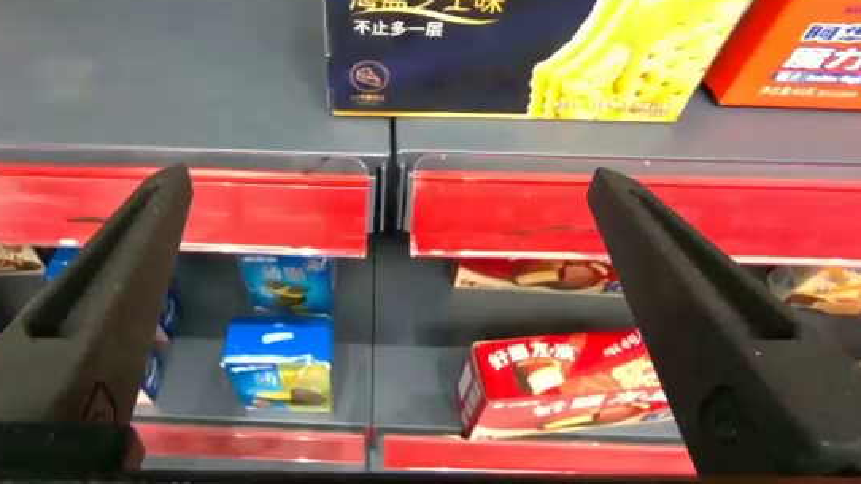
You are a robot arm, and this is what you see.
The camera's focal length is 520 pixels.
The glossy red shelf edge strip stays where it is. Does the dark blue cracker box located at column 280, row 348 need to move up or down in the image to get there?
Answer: down
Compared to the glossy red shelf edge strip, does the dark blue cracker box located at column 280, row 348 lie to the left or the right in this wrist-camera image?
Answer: left
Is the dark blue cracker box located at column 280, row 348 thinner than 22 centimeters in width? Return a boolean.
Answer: True
